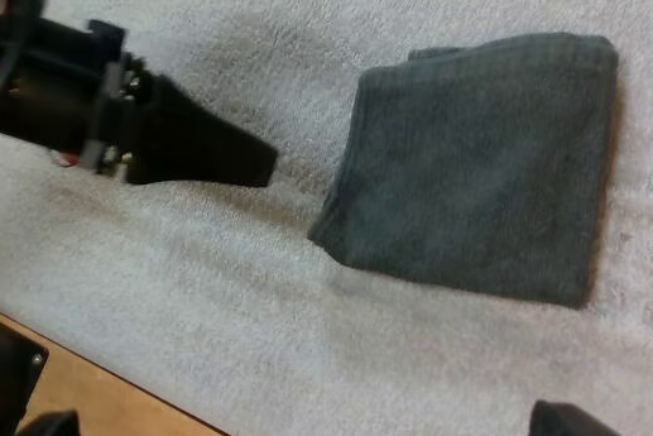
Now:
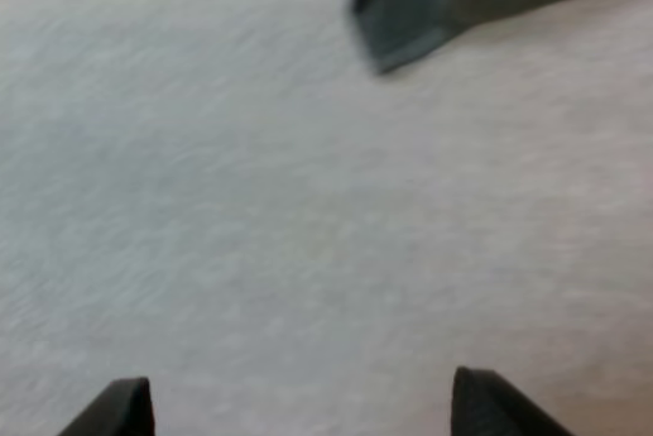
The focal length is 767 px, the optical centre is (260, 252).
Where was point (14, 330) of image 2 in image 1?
[365, 31]
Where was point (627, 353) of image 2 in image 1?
out of view
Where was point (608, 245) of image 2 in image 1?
out of view
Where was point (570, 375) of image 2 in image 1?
out of view
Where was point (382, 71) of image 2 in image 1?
out of view
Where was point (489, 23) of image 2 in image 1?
out of view
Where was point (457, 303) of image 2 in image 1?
out of view
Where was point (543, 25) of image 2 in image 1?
out of view
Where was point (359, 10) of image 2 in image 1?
out of view
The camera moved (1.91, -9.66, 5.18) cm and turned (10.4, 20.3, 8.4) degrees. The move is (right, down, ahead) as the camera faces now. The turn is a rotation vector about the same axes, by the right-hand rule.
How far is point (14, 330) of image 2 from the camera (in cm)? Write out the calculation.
Same point in image 1: (365, 31)
Lens distortion: small
With the camera's turn undone = (365, 31) rotated by (-10.4, -20.3, -8.4) degrees = (68, 181)
Shift in y = 181 - 330 = -149 px
Pixels from centre = 181 - 252 = -71 px
Depth = (focal length × move down - pixels from centre × move ahead) / shift = (767 × (-9.66) - (-71) × 5.18) / (-149) = (-7409.22 - (-367.78)) / (-149) = -7041.44 / (-149) = 47.3 cm
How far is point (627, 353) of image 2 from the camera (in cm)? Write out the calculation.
Same point in image 1: out of view, so can't triangulate
Estimated depth ≈ 39.3 cm
